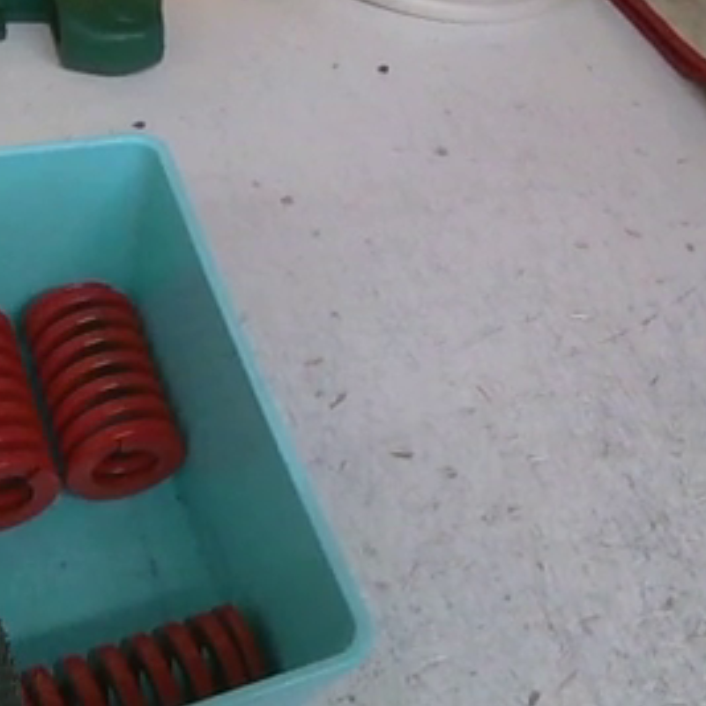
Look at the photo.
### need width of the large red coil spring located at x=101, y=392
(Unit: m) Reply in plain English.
A gripper closing on the large red coil spring located at x=101, y=392 needs an opening of about 0.029 metres.

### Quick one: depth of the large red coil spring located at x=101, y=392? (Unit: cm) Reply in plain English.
The range from the camera to the large red coil spring located at x=101, y=392 is 25.5 centimetres.

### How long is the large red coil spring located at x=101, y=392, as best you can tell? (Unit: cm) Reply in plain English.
Tip to tip, the large red coil spring located at x=101, y=392 measures about 5.7 centimetres.

